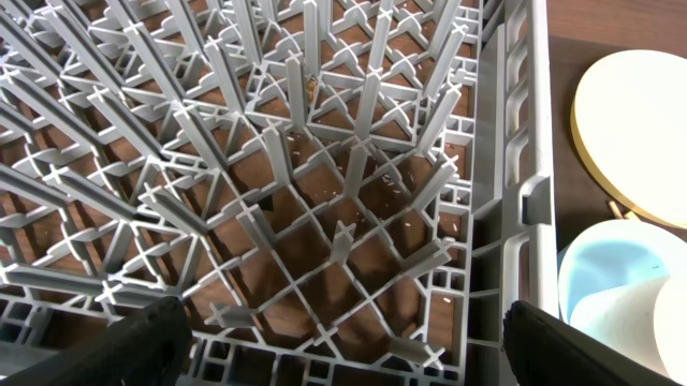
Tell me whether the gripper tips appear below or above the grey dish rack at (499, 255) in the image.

Below

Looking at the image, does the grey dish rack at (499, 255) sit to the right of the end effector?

Yes

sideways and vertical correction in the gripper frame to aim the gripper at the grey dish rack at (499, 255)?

100 mm to the right and 63 mm down

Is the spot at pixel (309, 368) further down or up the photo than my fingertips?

Down

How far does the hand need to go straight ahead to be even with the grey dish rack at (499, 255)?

114 mm

